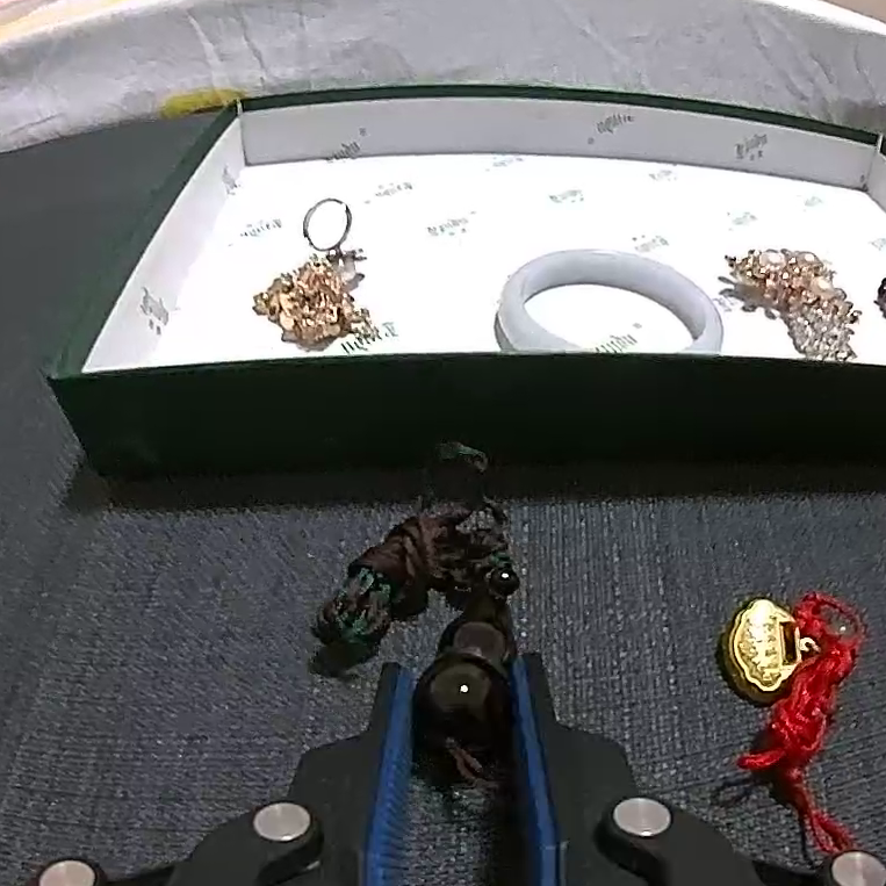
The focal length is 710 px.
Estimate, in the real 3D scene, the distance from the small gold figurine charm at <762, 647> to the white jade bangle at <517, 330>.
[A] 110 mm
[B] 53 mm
A
